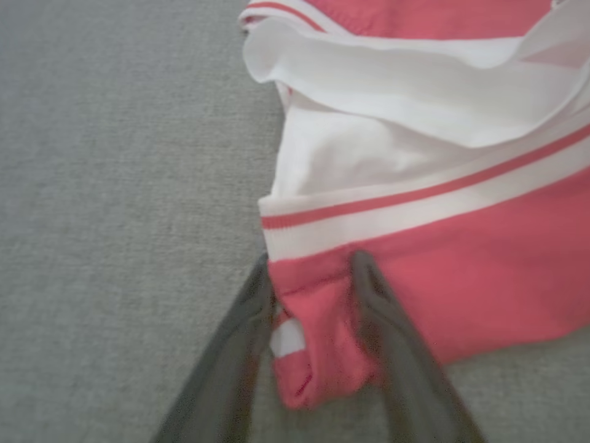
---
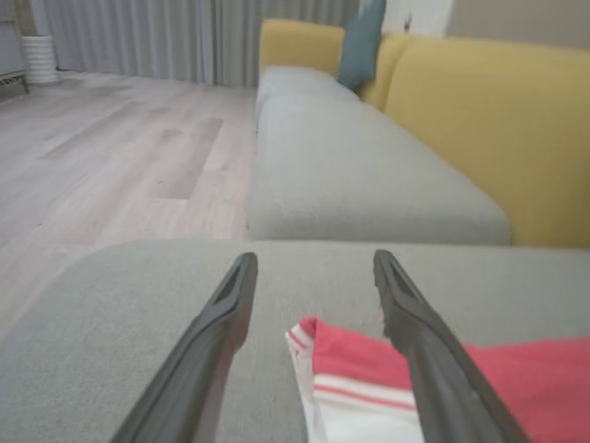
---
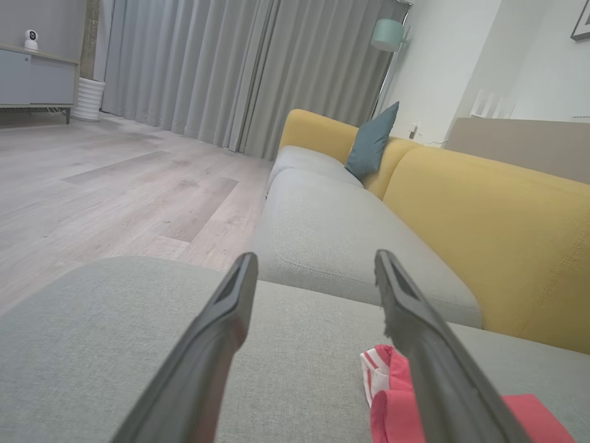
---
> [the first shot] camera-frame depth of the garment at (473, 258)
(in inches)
Approximately 3.8 inches.
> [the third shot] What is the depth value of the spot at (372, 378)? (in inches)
I'd estimate 11.2 inches.
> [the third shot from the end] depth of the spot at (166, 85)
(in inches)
Around 5.5 inches.
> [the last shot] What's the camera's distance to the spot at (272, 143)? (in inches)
Depth: 146.6 inches.
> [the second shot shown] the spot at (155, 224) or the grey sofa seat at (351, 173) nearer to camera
The grey sofa seat at (351, 173), it seems.
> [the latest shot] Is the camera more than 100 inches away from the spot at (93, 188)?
No
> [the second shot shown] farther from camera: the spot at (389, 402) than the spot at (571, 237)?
No
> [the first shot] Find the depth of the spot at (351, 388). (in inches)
Looks like 3.3 inches.
